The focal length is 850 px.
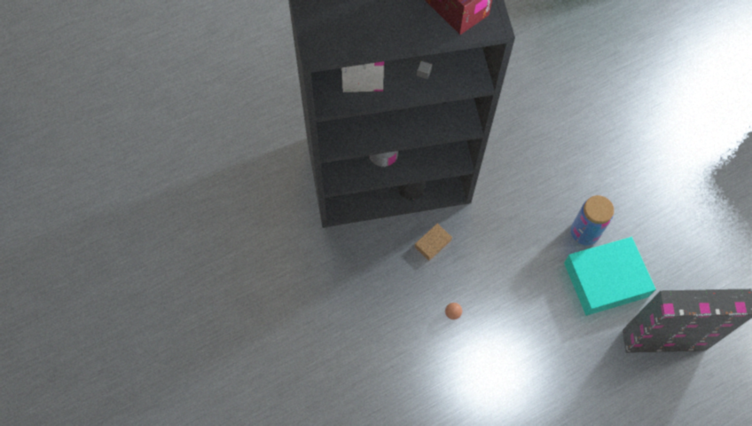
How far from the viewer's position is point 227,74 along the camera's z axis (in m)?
2.225

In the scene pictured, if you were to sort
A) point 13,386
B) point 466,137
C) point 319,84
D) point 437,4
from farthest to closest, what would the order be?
point 13,386, point 466,137, point 319,84, point 437,4

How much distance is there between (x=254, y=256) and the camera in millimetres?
2017

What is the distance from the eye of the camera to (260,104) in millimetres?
2188

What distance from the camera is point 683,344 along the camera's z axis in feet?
6.158

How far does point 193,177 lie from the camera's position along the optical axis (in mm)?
2101

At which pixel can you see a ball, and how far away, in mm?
(453, 311), 1926 mm

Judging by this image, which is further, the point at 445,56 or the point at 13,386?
the point at 13,386

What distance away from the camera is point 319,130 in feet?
5.782

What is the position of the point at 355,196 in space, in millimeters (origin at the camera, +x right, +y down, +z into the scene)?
(-51, -40, 2069)

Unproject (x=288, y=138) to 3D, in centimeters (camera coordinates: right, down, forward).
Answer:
(-22.1, -18.7, 214.8)

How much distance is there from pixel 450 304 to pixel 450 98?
0.542m

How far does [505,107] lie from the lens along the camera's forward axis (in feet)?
7.187

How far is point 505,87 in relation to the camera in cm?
221.6

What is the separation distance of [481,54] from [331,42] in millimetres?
341

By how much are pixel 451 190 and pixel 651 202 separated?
0.491 meters

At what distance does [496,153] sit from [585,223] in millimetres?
317
